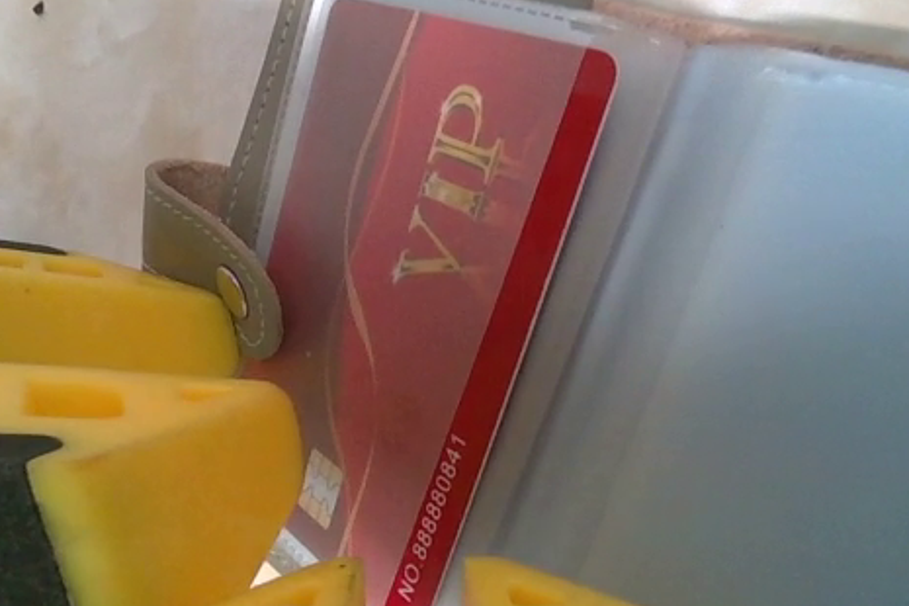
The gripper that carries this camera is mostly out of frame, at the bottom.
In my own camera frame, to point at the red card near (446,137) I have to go up.
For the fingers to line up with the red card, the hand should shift 0.5 cm right.
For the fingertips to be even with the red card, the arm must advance 3.9 cm.
